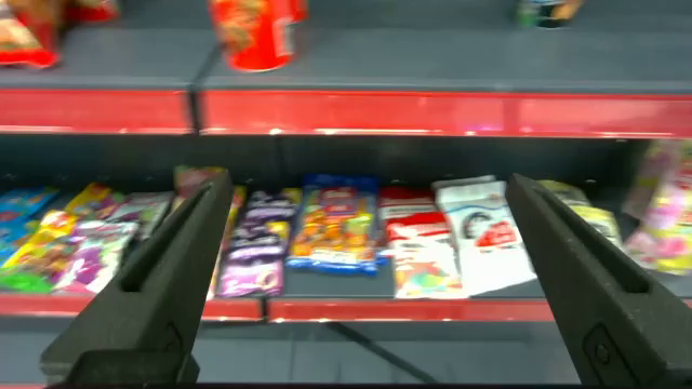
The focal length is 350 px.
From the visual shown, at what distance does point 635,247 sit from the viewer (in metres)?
0.679

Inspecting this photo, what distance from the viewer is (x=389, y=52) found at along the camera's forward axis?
0.378m

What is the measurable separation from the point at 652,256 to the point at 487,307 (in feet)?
1.094

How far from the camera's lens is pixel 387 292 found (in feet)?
2.069

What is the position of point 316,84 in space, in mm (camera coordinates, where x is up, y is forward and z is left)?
(107, 322, 29)

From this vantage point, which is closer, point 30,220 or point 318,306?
point 318,306

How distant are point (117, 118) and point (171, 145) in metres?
0.455

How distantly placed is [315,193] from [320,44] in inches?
14.99

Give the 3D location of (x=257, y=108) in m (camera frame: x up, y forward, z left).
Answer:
(0.087, 0.329, 0.084)

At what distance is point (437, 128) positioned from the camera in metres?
0.334

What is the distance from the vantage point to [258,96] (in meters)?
0.325

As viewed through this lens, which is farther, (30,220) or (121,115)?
(30,220)

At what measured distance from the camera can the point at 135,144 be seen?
2.504 feet

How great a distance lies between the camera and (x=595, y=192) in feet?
2.617

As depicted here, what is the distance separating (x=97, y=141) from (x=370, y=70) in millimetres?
705

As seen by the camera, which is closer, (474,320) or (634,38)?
(634,38)

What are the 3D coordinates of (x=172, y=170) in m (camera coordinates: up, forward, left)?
(0.074, 0.797, 0.396)

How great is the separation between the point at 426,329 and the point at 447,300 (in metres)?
0.408

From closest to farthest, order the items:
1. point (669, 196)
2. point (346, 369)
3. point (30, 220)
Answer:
point (669, 196), point (30, 220), point (346, 369)

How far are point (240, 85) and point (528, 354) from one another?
1.009 metres

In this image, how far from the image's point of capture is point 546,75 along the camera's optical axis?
343mm

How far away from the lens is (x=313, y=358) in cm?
93.8

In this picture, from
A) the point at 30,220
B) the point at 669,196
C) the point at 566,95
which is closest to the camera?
the point at 566,95
